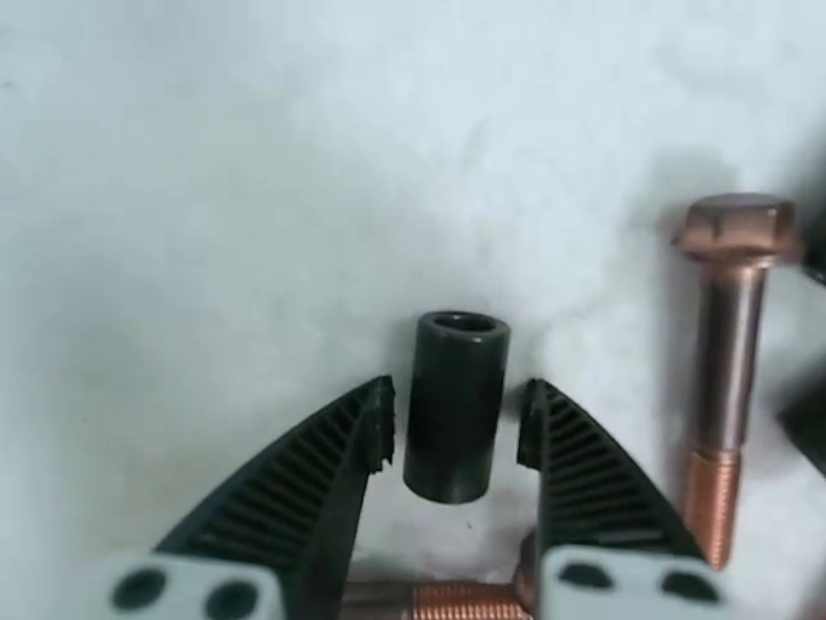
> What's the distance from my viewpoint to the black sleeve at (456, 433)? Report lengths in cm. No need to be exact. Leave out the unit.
12
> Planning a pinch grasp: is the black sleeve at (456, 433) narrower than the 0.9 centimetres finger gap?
No.
